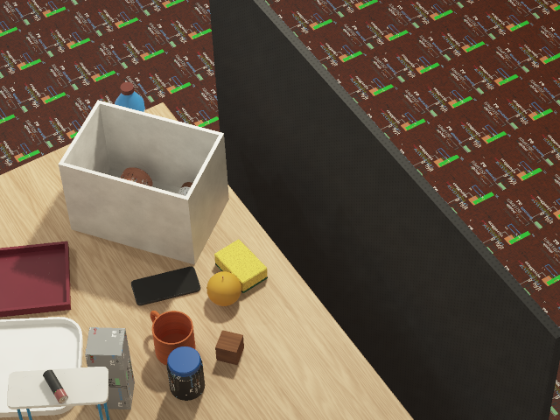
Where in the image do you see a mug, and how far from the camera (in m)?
[171,332], 3.387 m

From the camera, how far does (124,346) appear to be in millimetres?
3168

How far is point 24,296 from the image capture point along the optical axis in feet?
11.373

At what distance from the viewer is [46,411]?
3.262 meters

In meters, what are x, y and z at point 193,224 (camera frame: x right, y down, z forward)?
(-0.184, 0.031, 3.427)

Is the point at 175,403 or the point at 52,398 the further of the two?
the point at 175,403

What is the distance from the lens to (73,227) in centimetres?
357.9

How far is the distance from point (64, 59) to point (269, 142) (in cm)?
161.1

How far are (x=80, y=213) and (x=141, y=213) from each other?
0.538 feet

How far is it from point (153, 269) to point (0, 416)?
478mm

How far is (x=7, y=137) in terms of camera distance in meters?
4.960

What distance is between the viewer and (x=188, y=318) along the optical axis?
332.1 centimetres

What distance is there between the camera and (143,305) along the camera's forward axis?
11.303 feet

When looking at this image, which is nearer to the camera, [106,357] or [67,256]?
[106,357]

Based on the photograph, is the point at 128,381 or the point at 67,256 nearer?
the point at 128,381

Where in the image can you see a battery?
(55, 386)

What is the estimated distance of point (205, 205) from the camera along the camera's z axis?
3.469 metres

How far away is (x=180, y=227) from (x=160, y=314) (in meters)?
0.208

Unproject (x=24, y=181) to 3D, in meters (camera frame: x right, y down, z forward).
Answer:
(-0.585, -0.065, 3.682)
